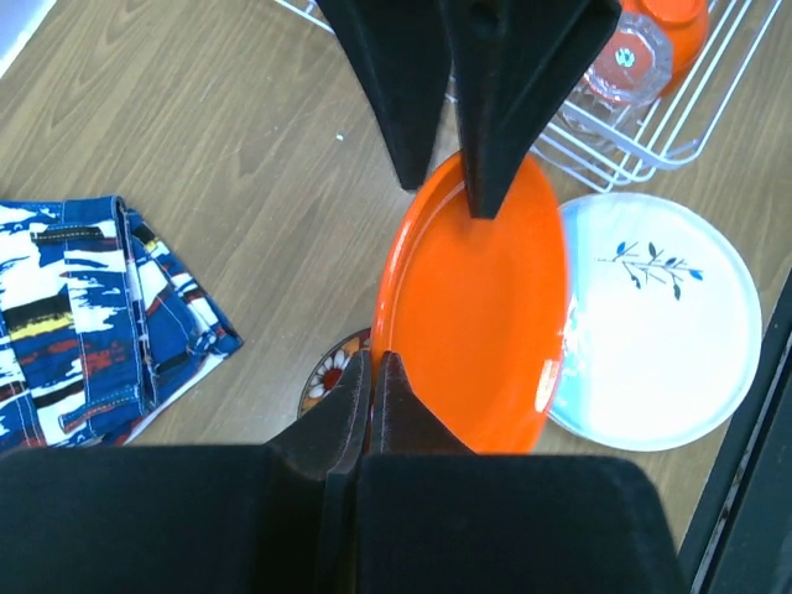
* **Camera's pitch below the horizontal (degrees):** 81
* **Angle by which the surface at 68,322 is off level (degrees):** 19
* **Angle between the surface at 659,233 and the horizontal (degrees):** 1
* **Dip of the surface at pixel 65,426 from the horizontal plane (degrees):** 6
